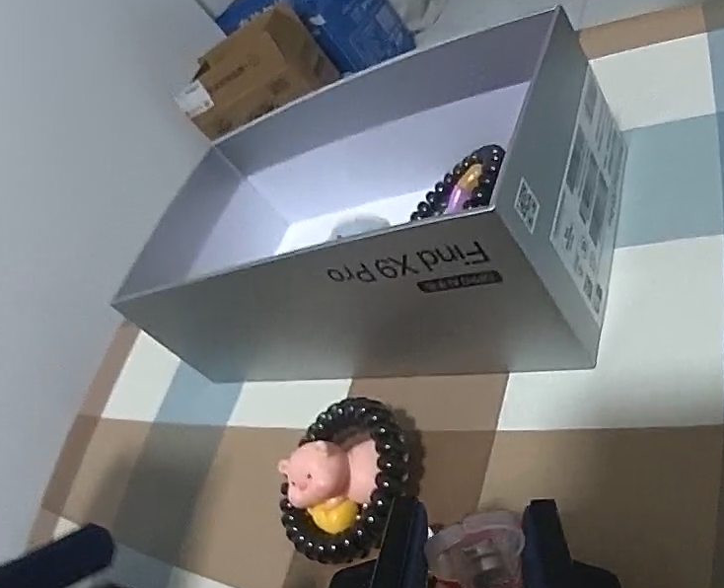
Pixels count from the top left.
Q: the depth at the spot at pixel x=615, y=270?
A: 17.2 centimeters
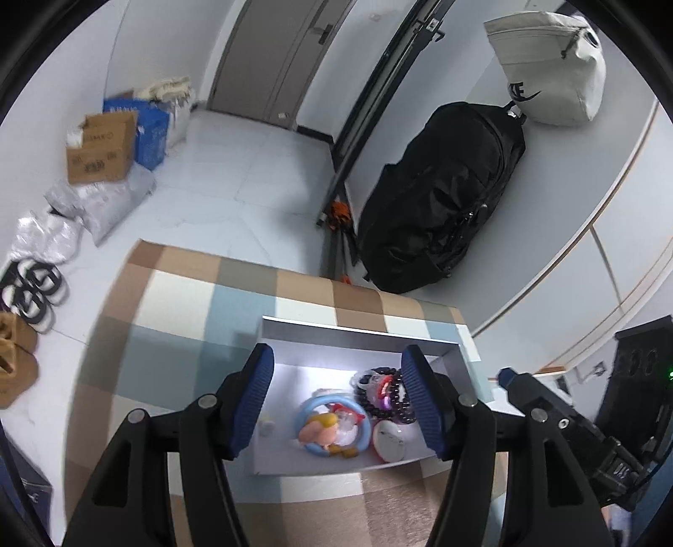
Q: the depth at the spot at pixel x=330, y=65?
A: 156.9 centimeters
